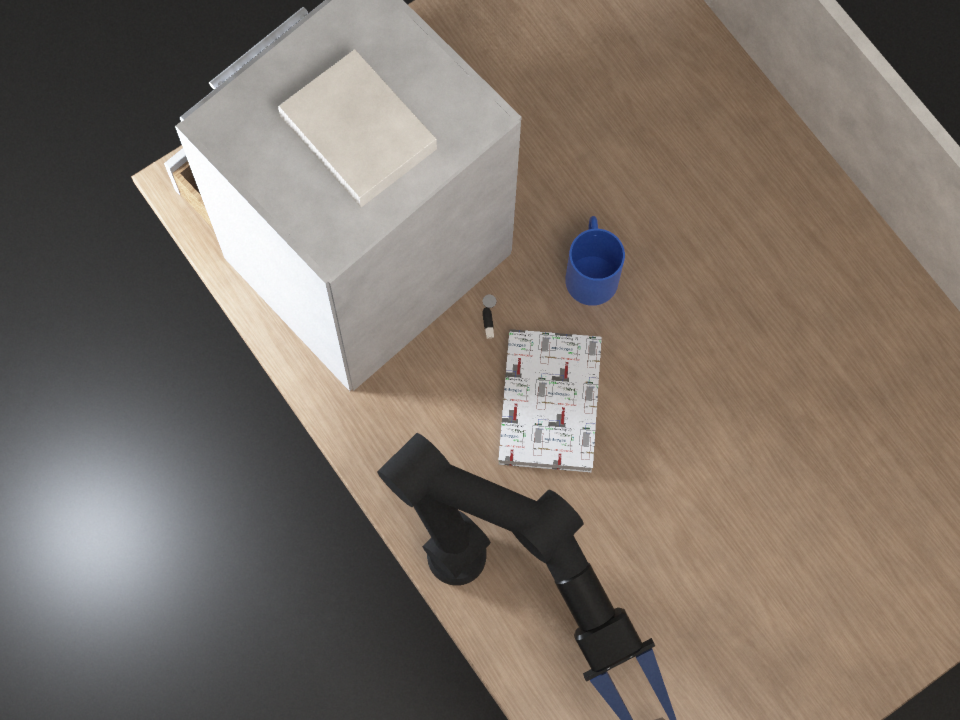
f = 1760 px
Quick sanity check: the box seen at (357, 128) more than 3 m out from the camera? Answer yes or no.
no
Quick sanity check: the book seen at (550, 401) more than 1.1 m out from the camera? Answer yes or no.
yes
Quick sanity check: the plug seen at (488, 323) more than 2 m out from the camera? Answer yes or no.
yes
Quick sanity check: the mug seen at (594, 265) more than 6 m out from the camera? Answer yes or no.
no
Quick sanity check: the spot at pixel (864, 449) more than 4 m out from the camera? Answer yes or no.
no
